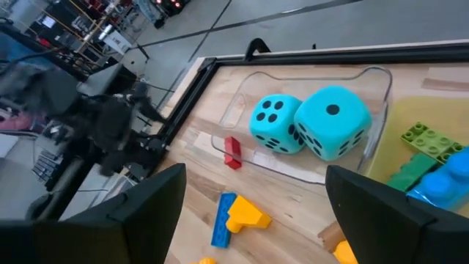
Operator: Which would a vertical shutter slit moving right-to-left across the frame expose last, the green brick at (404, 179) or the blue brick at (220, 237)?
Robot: The blue brick
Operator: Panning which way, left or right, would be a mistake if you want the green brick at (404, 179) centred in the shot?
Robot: Left
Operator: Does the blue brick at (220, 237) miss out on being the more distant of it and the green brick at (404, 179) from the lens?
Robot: No
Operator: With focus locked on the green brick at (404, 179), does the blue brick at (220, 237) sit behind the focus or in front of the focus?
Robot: Behind the focus
